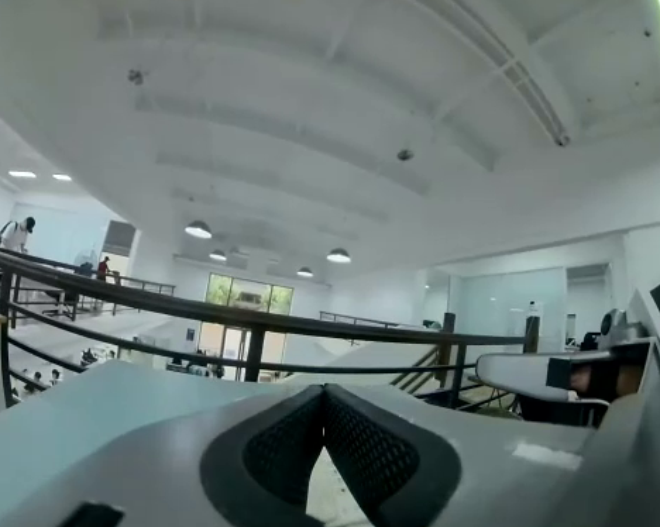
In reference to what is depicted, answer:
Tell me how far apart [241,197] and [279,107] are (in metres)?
2.853

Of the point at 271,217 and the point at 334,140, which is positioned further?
the point at 271,217

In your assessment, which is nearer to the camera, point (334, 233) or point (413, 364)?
point (413, 364)

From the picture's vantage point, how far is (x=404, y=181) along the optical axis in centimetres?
391.0

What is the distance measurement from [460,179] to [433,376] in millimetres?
3543

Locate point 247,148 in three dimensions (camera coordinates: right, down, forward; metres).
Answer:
(-1.539, -2.184, 3.621)

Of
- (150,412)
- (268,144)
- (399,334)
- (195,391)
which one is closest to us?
(150,412)

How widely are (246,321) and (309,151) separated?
356.1cm

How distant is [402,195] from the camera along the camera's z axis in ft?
14.306

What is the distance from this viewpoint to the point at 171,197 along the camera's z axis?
4.733 meters

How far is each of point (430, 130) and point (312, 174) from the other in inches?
95.45

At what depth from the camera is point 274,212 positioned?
5.666 m

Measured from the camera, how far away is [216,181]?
4.395 m

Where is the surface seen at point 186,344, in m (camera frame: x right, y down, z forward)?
(-4.992, 2.787, 6.273)

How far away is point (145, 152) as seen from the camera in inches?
129.35

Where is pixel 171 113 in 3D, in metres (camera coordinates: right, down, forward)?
(-2.561, -2.496, 2.601)

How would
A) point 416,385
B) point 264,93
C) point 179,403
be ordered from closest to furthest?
point 179,403 → point 264,93 → point 416,385

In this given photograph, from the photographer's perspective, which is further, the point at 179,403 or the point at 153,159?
the point at 153,159

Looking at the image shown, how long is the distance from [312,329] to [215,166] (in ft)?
15.155

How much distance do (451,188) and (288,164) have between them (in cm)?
318.6

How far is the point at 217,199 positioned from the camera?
5.146 metres

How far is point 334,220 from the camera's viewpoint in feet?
18.762

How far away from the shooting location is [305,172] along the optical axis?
13.708 ft
